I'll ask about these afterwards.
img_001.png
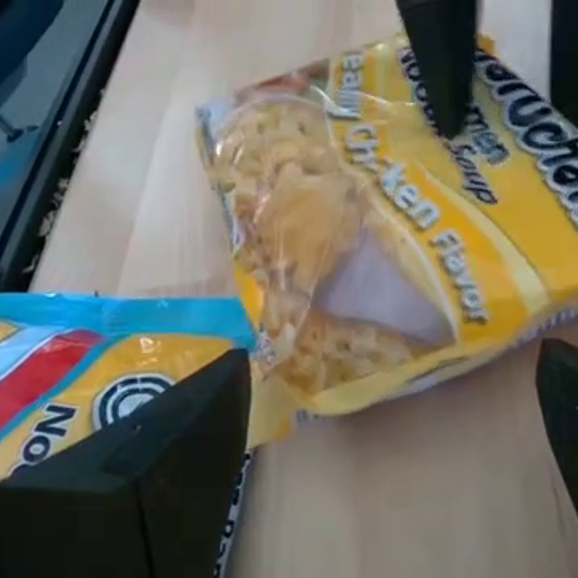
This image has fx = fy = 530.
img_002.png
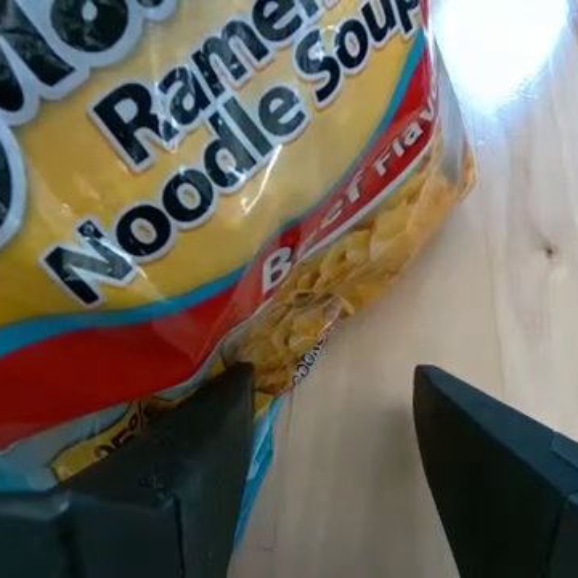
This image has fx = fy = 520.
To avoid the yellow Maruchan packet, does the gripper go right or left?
Right
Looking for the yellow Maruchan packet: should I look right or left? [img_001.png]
Right
